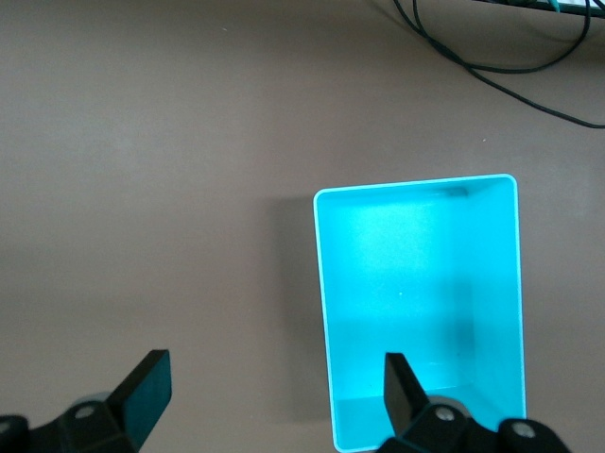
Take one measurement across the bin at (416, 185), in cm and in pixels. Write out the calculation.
Actual span ≈ 25.4 cm
Opposite edges: (324, 322), (521, 305)
Apparent span = sqrt((521 - 324)^2 + (322 - 305)^2) = 198 px
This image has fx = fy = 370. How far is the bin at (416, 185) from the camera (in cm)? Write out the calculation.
Depth = focal length * actual span / apparent span = 370 * 25.4 / 198 = 47.5 cm
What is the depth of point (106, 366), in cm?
51.3
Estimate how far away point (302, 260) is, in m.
0.518
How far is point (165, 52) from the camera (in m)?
0.491
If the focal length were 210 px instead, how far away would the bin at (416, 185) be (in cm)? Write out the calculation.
Depth = focal length * actual span / apparent span = 210 * 25.4 / 198 = 26.9 cm
